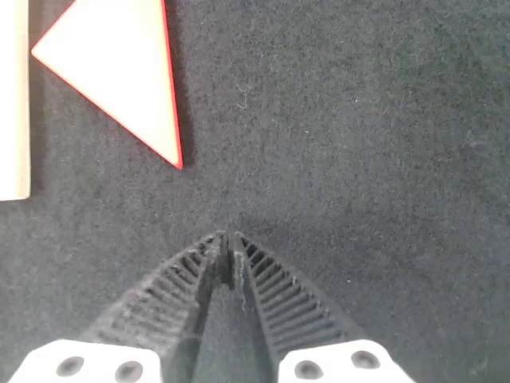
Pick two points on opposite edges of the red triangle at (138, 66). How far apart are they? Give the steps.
Physical size ≈ 4.1 cm
Endpoints: (104, 111), (167, 30)
Size in pixels = √((167 - 104)² + (111 - 30)²) = 103 px
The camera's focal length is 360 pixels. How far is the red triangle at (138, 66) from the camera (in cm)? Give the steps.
Depth = focal length × physical size / size in pixels = 360 × 4.1 / 103 = 14.3 cm
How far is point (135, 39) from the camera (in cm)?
14.1
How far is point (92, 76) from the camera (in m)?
0.14
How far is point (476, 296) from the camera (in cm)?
15.0
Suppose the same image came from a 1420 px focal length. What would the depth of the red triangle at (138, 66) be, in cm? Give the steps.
Depth = focal length × physical size / size in pixels = 1420 × 4.1 / 103 = 56.5 cm
